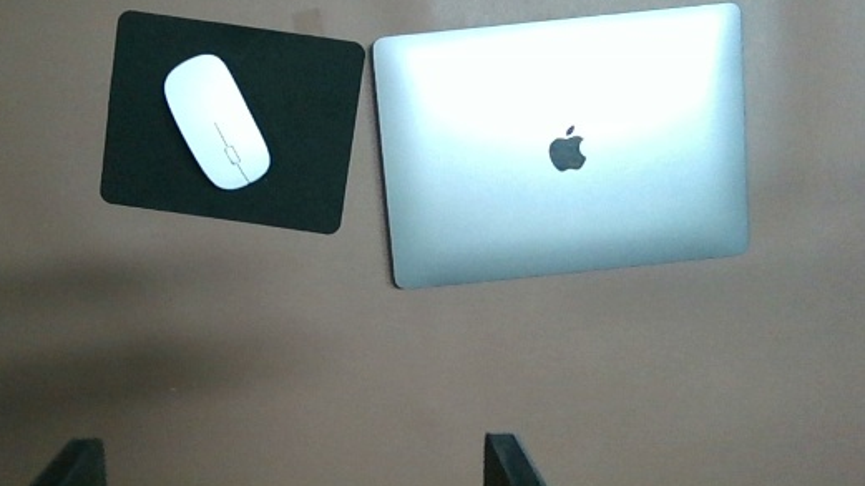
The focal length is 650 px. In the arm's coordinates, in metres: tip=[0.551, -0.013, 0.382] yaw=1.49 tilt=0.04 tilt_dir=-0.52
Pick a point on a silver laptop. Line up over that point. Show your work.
Silver laptop: pixel (563, 141)
Going straight down, the gripper lands at: (335, 223)
Offset right in the picture ≈ 0.191 m
Offset up in the picture ≈ 0.066 m
Picture right, in the arm's axes = (cos(yaw), sin(yaw)) = (cos(1.49), sin(1.49)) = (0.081, 0.997)
Picture up, in the arm's axes = (-sin(yaw), cos(yaw)) = (-0.997, 0.081)
Move = offset right × picture right + offset up × picture up = 0.191 × (0.081, 0.997) + 0.066 × (-0.997, 0.081) = (-0.050, 0.196) m
Target = tip + move = (0.551, -0.013) + (-0.050, 0.196) = (0.501, 0.183) m
Length of the move = √((-0.050)² + 0.196²) = 0.202 m
Lined up to begin with (within 0.02 m)? 0.202 ≥ 0.02, so no
